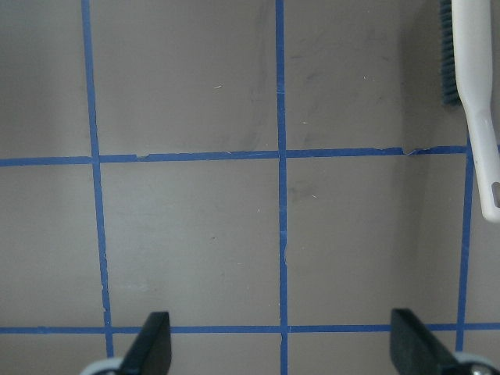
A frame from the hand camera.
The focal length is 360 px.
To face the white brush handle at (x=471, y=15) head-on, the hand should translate 22 cm right and 22 cm up.
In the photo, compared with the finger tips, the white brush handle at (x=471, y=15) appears higher.
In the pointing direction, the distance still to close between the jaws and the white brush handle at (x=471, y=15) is 25 cm.
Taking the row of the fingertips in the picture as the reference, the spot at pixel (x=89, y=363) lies below it.
